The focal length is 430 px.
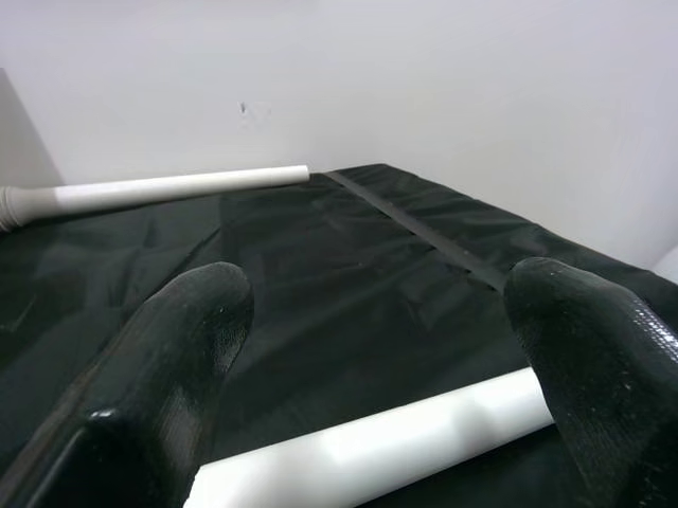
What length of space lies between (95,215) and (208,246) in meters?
0.191

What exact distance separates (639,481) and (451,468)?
0.413ft

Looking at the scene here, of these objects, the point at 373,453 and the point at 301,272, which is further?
the point at 301,272

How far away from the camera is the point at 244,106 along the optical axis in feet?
1.875

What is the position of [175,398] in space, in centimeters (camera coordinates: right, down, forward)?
(-2.4, 2.1, 6.2)

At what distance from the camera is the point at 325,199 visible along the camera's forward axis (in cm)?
52.4

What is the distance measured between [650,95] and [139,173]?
0.906m

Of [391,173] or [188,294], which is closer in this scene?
[188,294]

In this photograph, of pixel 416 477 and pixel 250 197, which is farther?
pixel 250 197

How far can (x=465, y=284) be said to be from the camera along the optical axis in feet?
1.055

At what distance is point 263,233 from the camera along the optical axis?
1.405 ft

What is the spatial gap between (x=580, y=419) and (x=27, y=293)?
38.2 cm

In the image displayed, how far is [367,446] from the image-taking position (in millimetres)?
157

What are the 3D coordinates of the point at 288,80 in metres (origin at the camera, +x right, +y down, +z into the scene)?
(-0.071, -0.231, 0.578)

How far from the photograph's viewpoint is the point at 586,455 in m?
0.072

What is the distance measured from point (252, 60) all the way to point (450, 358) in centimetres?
47.3

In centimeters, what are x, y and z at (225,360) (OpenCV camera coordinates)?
(-2.2, 2.0, 8.2)

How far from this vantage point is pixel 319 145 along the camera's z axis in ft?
2.043

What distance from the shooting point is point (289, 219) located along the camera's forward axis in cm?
46.5

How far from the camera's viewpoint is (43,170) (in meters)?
0.522

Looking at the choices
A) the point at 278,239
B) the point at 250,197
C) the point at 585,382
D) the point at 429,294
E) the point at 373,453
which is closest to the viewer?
the point at 585,382

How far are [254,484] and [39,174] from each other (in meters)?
0.534

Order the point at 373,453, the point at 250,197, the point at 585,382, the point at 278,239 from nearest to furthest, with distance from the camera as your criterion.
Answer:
1. the point at 585,382
2. the point at 373,453
3. the point at 278,239
4. the point at 250,197
